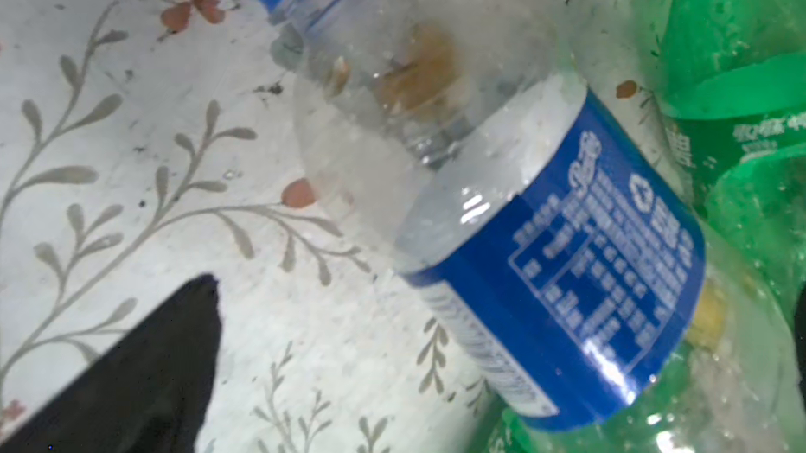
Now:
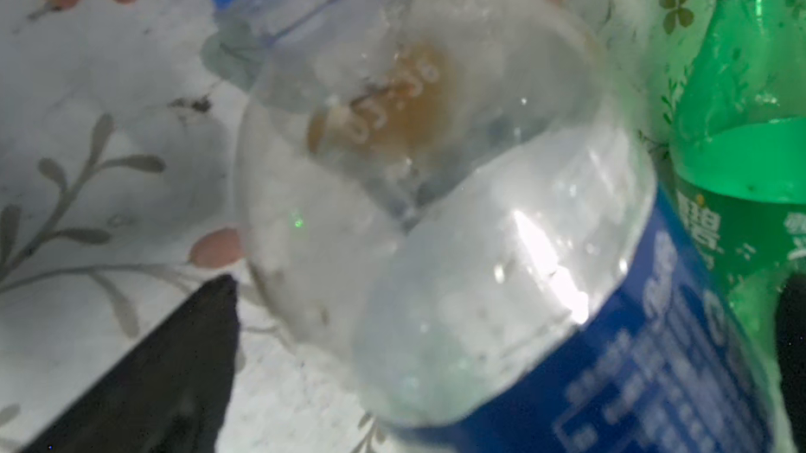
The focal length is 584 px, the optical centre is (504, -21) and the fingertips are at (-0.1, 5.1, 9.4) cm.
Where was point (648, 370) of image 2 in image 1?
[575, 222]
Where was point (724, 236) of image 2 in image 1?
[694, 154]
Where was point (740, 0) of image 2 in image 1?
out of view
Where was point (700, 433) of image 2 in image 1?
[624, 268]
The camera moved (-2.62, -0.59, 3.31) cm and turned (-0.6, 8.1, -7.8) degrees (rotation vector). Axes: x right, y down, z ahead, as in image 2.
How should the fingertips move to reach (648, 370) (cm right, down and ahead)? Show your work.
In image 1: (575, 222)
Lens distortion: small
With the camera's turn undone = (575, 222) rotated by (0.6, -8.1, 7.8) degrees = (459, 216)
Parallax in x = 459 − 648 = -189 px
Pixels from centre = 459 − 504 = -45 px
Depth = (focal length × move right − pixels from centre × move ahead) / parallax = (584 × (-2.62) − (-45) × 3.31) / (-189) = (-1530.08 − (-148.95)) / (-189) = -1381.13 / (-189) = 7.3 cm
Right of the camera ≈ 1.8 cm
Down from the camera ≈ 4.6 cm
From the fingertips = (right, down, depth) − fingertips = (1.8, 4.6, 7.3) − (-0.1, 5.1, 9.4) = (1.9, -0.5, -2.1) cm
Between the fingers? maybe
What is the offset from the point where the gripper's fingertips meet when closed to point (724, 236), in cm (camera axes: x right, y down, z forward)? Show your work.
In image 1: (694, 154)
Lens distortion: small
With the camera's turn undone = (694, 154) rotated by (0.6, -8.1, 7.8) degrees = (582, 160)
Parallax in x = 582 − 724 = -142 px
Pixels from centre = 582 − 504 = 78 px
Depth = (focal length × move right − pixels from centre × move ahead) / parallax = (584 × (-2.62) − 78 × 3.31) / (-142) = (-1530.08 − 258.18) / (-142) = -1788.26 / (-142) = 12.6 cm
Right of the camera ≈ 4.8 cm
Down from the camera ≈ 5.2 cm
From the fingertips = (right, down, depth) − fingertips = (4.8, 5.2, 12.6) − (-0.1, 5.1, 9.4) = (4.9, 0.1, 3.2) cm
Between the fingers? no
